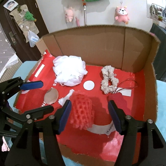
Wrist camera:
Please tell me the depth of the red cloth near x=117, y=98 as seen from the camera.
0.157 m or so.
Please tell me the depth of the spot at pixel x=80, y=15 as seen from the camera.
0.840 m or so.
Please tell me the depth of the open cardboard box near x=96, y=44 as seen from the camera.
0.190 m or so.
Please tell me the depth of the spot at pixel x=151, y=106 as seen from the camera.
0.097 m or so.
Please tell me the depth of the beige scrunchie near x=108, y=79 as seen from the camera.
0.200 m or so.
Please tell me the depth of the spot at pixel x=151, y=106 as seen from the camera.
0.095 m or so.
